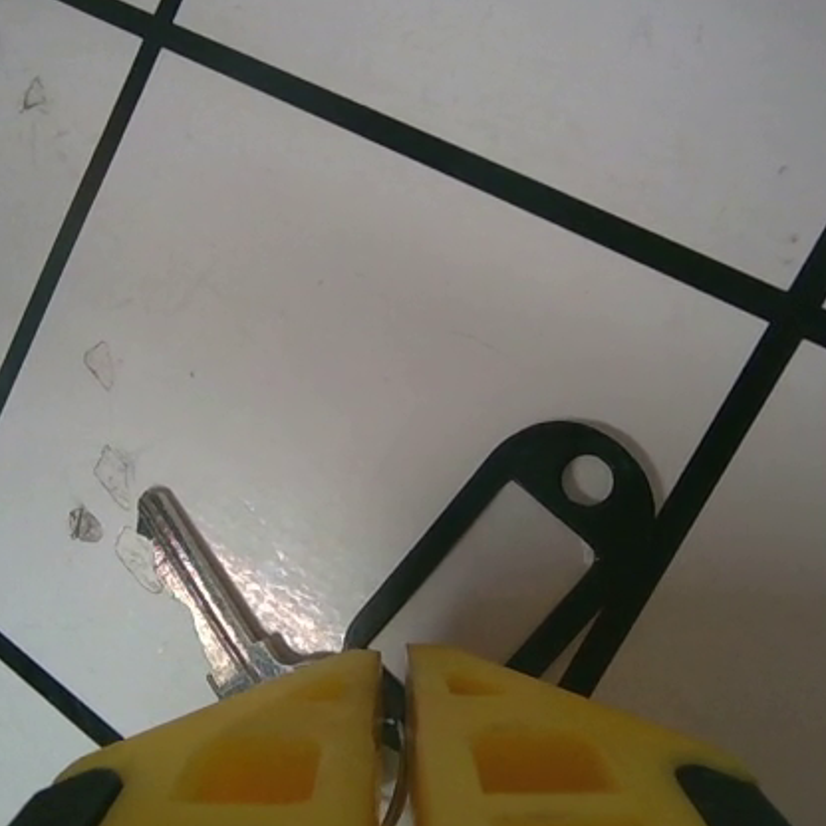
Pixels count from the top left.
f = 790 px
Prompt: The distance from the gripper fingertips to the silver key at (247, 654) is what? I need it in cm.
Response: Something like 2.9cm.

